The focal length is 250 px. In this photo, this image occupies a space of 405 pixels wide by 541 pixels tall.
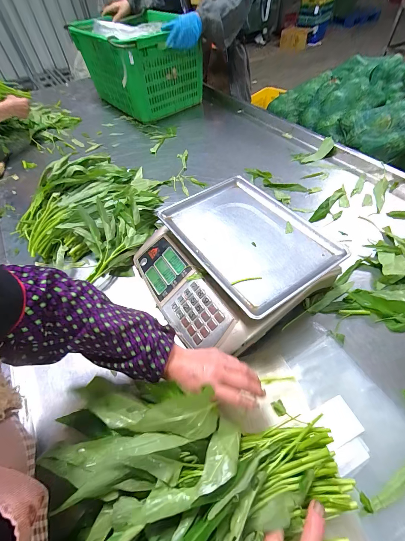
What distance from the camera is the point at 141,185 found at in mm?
775

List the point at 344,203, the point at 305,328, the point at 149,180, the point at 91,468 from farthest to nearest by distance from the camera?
the point at 149,180
the point at 344,203
the point at 305,328
the point at 91,468

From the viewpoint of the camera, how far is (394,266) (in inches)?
21.73

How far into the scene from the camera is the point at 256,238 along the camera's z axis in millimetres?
516

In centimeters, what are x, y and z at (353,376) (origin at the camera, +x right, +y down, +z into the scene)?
(26.7, 18.7, 43.8)

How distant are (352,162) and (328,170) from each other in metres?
0.087

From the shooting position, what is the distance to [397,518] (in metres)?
0.326

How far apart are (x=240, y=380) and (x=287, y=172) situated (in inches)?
27.75

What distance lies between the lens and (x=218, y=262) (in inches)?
19.05

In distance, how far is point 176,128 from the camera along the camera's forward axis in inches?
41.43

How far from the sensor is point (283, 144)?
933mm

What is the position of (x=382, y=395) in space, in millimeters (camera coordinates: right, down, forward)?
(304, 211, 417)

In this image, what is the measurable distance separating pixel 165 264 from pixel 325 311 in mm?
357

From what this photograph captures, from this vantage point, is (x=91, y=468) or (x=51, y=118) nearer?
(x=91, y=468)

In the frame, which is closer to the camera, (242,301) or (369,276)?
(242,301)

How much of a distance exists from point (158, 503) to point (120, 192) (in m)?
0.679

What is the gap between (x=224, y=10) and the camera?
106.4cm

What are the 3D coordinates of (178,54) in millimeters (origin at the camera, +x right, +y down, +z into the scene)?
(-108, -975, 1122)

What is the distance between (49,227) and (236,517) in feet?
2.220

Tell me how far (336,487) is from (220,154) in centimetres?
95.8

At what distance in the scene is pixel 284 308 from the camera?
0.446 meters

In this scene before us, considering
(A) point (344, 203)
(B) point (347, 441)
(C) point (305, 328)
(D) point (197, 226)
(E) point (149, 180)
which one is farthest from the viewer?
(E) point (149, 180)

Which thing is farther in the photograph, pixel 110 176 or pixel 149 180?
pixel 149 180
